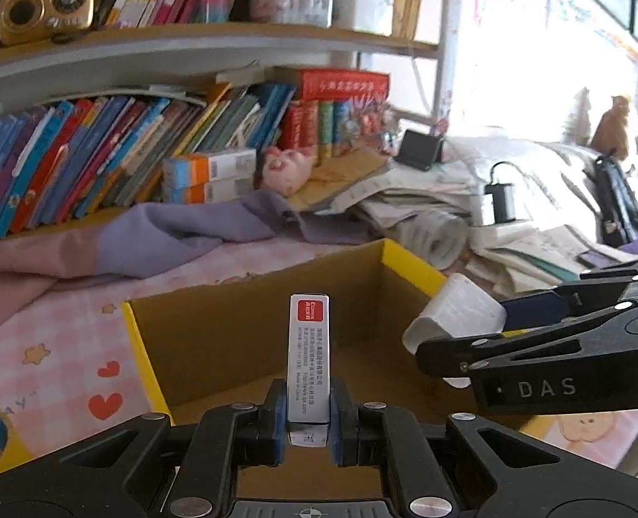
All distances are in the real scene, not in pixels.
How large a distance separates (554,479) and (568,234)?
670 mm

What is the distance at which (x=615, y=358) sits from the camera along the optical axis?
96 millimetres

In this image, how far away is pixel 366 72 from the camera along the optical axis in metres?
0.799

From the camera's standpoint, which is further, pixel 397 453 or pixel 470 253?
pixel 470 253

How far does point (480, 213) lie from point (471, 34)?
2.929ft

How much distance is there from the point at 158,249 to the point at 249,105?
1.024ft

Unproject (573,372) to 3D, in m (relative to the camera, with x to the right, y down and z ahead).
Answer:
(0.079, 0.034, 0.106)

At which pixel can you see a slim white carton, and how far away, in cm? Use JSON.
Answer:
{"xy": [308, 355], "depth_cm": 13.5}

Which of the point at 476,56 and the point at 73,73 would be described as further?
the point at 476,56

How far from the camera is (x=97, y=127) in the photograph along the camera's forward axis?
548 mm

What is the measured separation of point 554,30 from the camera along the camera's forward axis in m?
1.329

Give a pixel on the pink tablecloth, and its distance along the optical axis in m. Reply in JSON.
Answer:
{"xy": [59, 350], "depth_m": 0.375}

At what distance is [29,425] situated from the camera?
0.927ft

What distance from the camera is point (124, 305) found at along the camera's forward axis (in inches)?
10.41

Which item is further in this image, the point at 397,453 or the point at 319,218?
the point at 319,218

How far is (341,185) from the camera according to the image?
66.5 centimetres

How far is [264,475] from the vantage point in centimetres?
28.1

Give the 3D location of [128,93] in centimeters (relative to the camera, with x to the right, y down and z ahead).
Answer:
(-29.5, -26.5, 55.6)

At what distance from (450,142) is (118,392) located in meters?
0.758
